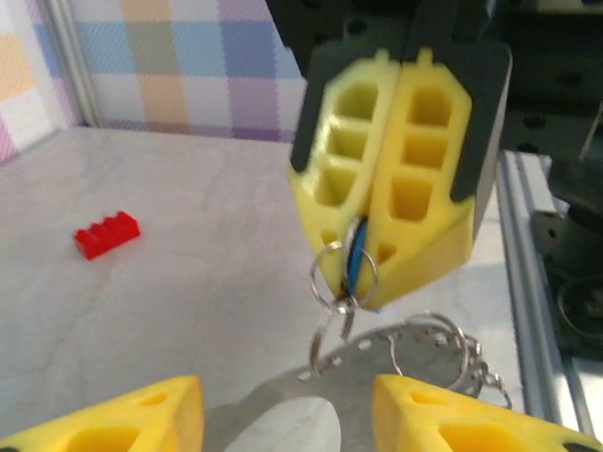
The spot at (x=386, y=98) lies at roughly 11.8 centimeters from the camera.
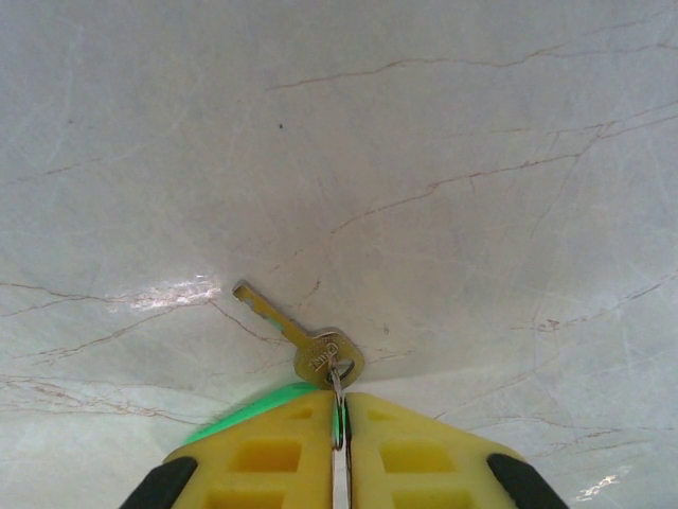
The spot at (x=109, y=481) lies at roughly 11.5 centimeters from the camera.
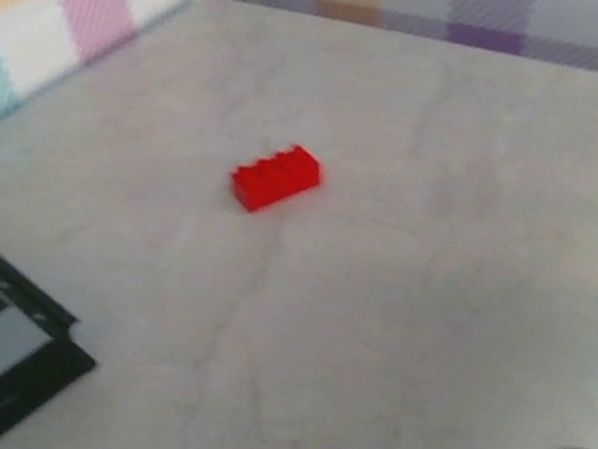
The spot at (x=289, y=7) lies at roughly 86.2 centimeters from the camera.
